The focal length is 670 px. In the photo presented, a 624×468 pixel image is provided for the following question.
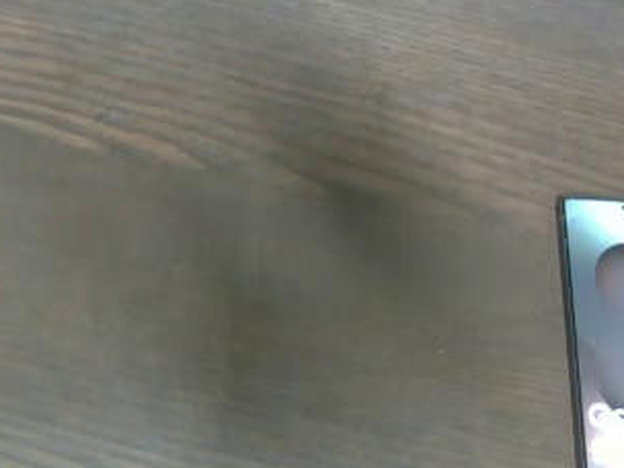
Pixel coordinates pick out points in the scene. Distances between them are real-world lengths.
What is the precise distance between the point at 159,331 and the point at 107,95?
0.505 feet

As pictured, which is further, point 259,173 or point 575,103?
point 575,103

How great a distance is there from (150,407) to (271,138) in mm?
174

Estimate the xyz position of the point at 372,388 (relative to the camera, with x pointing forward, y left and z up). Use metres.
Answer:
(0.354, -0.032, -0.083)

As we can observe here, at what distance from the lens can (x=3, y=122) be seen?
39.8cm

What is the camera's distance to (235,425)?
1.114 feet

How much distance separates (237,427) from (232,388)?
0.067 feet

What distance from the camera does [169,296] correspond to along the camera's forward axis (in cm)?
36.4

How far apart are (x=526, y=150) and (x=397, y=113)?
8.4 centimetres

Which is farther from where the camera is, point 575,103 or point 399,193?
point 575,103

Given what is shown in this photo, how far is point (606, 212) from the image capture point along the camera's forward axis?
16.02 inches

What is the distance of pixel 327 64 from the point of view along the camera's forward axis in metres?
0.436

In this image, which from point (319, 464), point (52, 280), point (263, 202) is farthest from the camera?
point (263, 202)

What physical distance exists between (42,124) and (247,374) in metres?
0.195

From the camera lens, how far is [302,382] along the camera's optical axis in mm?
352

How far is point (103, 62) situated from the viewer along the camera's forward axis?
0.421m

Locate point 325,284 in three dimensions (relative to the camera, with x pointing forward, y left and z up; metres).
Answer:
(0.375, -0.007, -0.029)

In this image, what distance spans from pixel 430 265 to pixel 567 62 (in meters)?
0.181

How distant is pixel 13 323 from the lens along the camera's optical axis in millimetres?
350

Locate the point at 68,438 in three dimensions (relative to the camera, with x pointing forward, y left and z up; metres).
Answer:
(0.329, 0.123, -0.104)

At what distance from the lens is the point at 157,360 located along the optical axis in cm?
34.9

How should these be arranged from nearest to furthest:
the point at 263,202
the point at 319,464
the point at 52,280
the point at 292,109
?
the point at 319,464 → the point at 52,280 → the point at 263,202 → the point at 292,109

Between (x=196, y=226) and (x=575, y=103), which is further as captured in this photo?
(x=575, y=103)
